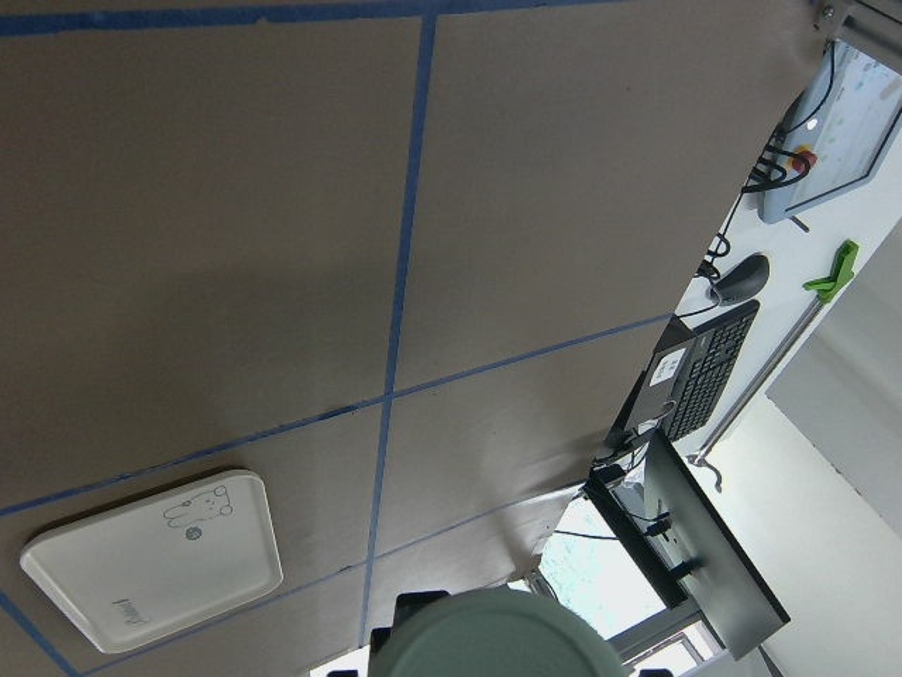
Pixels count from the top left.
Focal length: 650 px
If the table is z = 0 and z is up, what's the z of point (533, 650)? 13.5 in
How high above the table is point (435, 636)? 12.9 in
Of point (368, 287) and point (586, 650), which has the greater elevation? point (586, 650)
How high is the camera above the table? 14.7 in
